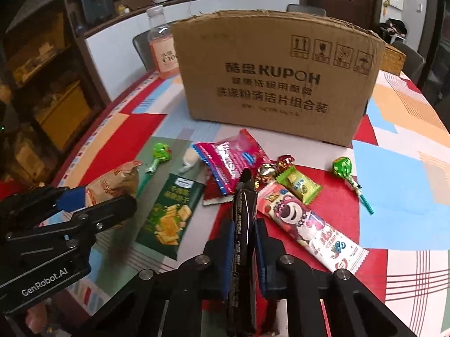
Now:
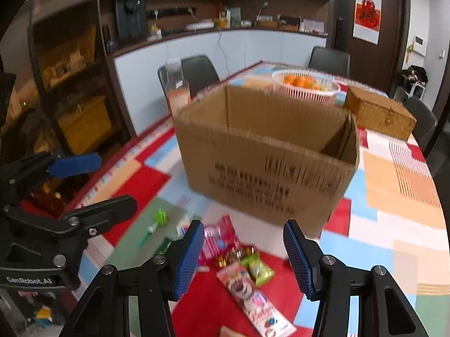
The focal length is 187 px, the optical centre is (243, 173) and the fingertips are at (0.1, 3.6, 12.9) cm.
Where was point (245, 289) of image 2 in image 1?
[293, 211]
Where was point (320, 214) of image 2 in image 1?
[355, 105]
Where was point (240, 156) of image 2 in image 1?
[259, 43]
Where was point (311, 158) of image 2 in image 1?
[342, 30]
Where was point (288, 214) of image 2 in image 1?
[319, 110]
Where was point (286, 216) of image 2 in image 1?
[317, 115]
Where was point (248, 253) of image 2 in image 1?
[283, 167]
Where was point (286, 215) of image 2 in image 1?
[317, 113]
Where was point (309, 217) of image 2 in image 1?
[343, 112]
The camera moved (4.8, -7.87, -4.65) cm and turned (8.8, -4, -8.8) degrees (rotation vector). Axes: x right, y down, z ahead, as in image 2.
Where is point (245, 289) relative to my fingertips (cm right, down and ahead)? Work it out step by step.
Same point in image 1: (293, 211)
Lens distortion: large, but it mostly cancels out here
With the camera's turn undone = (293, 211) rotated by (-8.8, 4, 8.8) degrees = (301, 252)
Disparity in x = 301 - 245 = 56 px
Pixels from centre = 301 - 243 = 58 px
Depth = (focal length * move right - pixels from centre * move ahead) / disparity = (187 * 4.8 - 58 * (-4.65)) / 56 = (897.6 - (-269.7)) / 56 = 1167.3 / 56 = 20.8 cm
Right of the camera ≈ 0.1 cm
Down from the camera ≈ 14.9 cm
Offset = (right, down, depth) - fingertips = (0.1, 14.9, 20.8) - (0.1, 3.6, 12.9) = (0.0, 11.3, 7.9) cm
Would the fingertips close on that exact spot? no
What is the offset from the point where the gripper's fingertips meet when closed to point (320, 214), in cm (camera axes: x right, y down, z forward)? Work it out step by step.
Same point in image 1: (355, 105)
Lens distortion: too large to triangulate
Estimated depth ≈ 21.2 cm
Right of the camera ≈ 9.4 cm
Down from the camera ≈ 5.0 cm
Offset = (right, down, depth) - fingertips = (9.4, 5.0, 21.2) - (0.1, 3.6, 12.9) = (9.3, 1.4, 8.3) cm
Would the fingertips close on that exact spot? no
